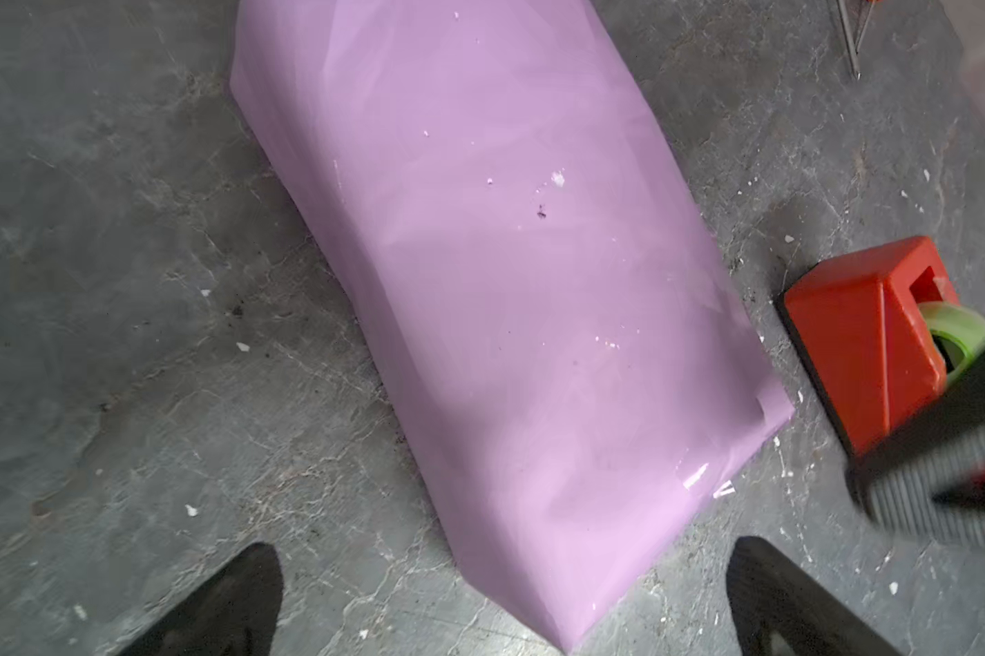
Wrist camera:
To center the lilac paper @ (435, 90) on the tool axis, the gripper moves 2.0cm to the left and 8.0cm up.
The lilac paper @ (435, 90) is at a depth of 14.6cm.
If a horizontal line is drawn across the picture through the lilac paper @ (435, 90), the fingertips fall below it.
